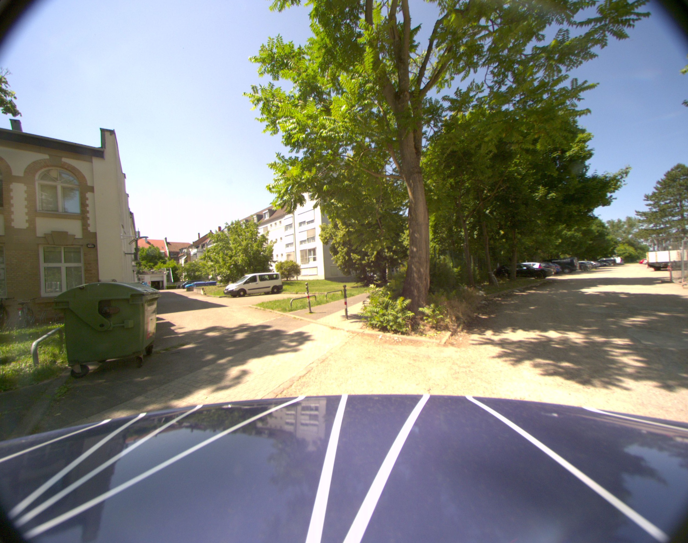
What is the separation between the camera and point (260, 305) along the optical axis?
13.1m

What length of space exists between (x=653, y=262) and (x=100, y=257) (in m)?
44.4

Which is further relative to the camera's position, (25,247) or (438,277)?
(25,247)

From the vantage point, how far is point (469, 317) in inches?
263

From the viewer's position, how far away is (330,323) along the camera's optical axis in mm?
7353

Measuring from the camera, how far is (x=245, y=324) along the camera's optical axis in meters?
8.05

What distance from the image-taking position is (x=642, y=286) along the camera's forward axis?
12173 millimetres

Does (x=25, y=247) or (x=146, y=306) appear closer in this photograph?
(x=146, y=306)

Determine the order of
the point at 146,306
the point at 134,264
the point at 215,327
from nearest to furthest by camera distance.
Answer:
the point at 146,306 → the point at 215,327 → the point at 134,264

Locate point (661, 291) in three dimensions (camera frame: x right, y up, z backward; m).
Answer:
(13.25, -0.74, -10.12)

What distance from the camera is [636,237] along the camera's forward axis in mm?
47409

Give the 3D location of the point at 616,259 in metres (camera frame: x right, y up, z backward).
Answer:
(86.42, 4.72, -76.85)

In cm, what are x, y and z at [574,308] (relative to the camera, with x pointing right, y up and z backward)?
(749, -113, -788)

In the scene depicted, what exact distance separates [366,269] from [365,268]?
0.39 metres

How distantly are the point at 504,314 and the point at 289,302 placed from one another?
8921 millimetres

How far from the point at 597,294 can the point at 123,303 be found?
51.5 ft

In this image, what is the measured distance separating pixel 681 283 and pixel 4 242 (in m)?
30.4

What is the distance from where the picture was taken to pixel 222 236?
2767 centimetres

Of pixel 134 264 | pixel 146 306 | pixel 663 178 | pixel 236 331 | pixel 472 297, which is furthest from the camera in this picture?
pixel 663 178

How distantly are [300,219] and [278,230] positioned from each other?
289 inches

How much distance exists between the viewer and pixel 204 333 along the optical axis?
702 centimetres

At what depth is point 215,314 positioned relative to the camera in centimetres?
1049

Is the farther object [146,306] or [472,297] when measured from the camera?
[472,297]
